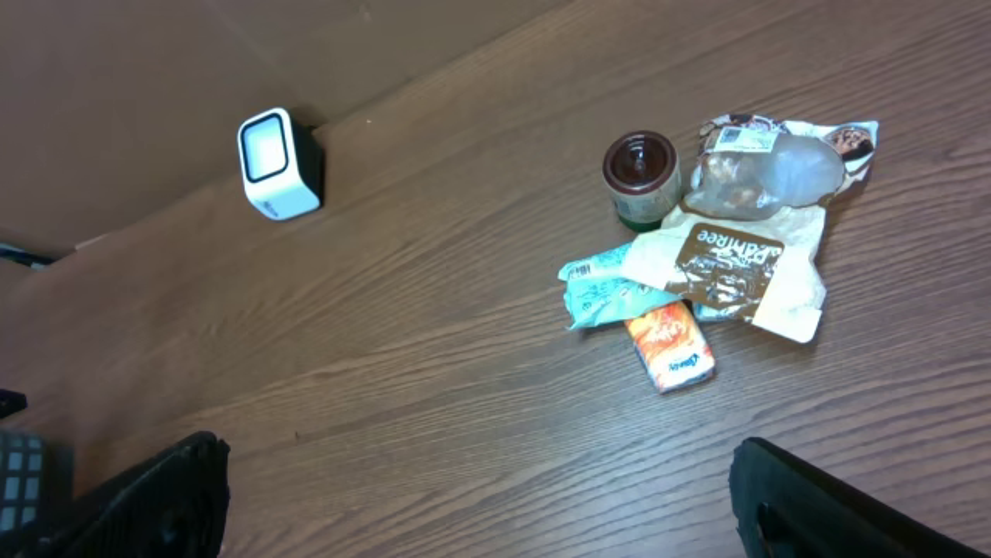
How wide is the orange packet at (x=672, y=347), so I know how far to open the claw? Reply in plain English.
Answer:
Somewhere near 5cm.
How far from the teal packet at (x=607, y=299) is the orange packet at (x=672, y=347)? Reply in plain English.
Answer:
~7cm
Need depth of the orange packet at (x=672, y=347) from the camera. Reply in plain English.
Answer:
43cm from the camera.
